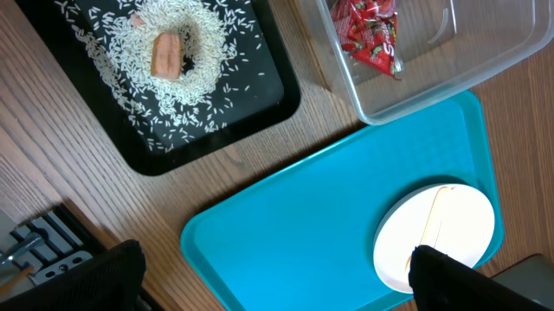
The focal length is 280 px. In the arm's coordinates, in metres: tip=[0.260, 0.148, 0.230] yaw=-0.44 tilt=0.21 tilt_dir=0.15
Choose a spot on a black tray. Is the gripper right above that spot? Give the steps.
Black tray: at (254, 115)
Spot straight below the gripper: (241, 116)
Offset right in the picture ≈ 0.015 m
Offset up in the picture ≈ 0.001 m
Picture right, in the arm's axes = (cos(yaw), sin(yaw)) = (cos(-0.44), sin(-0.44)) = (0.905, -0.426)
Picture up, in the arm's axes = (-sin(yaw), cos(yaw)) = (0.426, 0.905)
Move = offset right × picture right + offset up × picture up = 0.015 × (0.905, -0.426) + 0.001 × (0.426, 0.905) = (0.014, -0.005) m
Target = tip + move = (0.260, 0.148) + (0.014, -0.005) = (0.274, 0.143) m
Length of the move = √(0.014² + (-0.005)²) = 0.015 m
Lined up (within 0.02 m)? 0.015 < 0.02, so yes
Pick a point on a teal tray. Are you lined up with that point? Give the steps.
Teal tray: at (278, 245)
Spot straight below the gripper: (241, 116)
Offset right in the picture ≈ 0.045 m
Offset up in the picture ≈ -0.179 m
Picture right, in the arm's axes = (cos(yaw), sin(yaw)) = (cos(-0.44), sin(-0.44)) = (0.905, -0.426)
Picture up, in the arm's axes = (-sin(yaw), cos(yaw)) = (0.426, 0.905)
Move = offset right × picture right + offset up × picture up = 0.045 × (0.905, -0.426) + (-0.179) × (0.426, 0.905) = (-0.036, -0.181) m
Target = tip + move = (0.260, 0.148) + (-0.036, -0.181) = (0.224, -0.033) m
Length of the move = √((-0.036)² + (-0.181)²) = 0.185 m
Lined up (within 0.02 m)? 0.185 ≥ 0.02, so no
